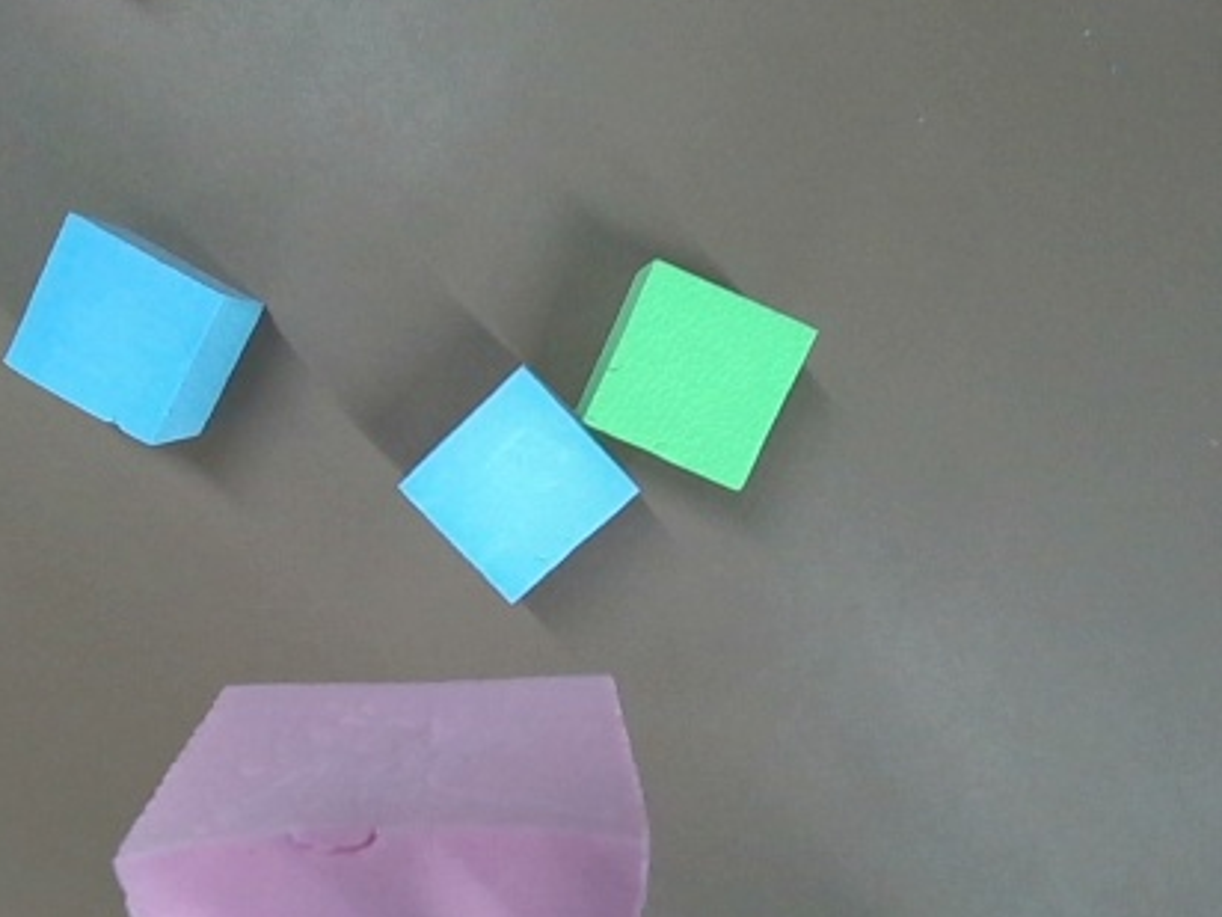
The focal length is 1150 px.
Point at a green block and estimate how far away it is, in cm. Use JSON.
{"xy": [695, 372], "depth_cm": 39.0}
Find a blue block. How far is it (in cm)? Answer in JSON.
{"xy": [129, 333], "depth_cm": 40.0}
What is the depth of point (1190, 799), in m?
0.474
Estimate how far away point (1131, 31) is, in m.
0.416
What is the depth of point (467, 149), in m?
0.438
